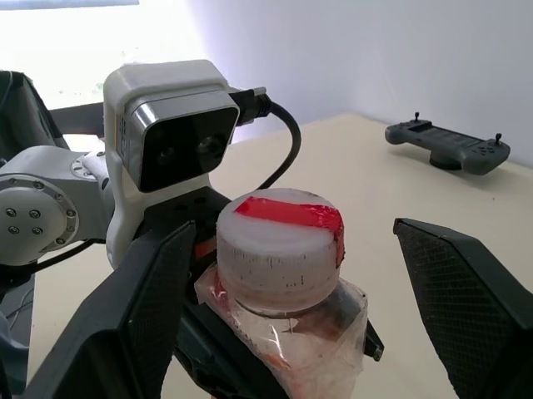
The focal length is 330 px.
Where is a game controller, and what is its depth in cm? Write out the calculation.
Location: (445, 148)
Endpoints: (386, 129), (505, 160)
Size in pixels = sqrt((505 - 386)^2 + (160 - 129)^2) = 123 px
Real size ≈ 21.1 cm
Depth = focal length * real size / size in pixels = 330 * 21.1 / 123 = 56.6 cm
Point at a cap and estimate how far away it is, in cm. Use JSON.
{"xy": [278, 244], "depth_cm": 9.3}
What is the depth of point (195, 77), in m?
0.128
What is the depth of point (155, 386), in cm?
6.9
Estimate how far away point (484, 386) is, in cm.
6.5
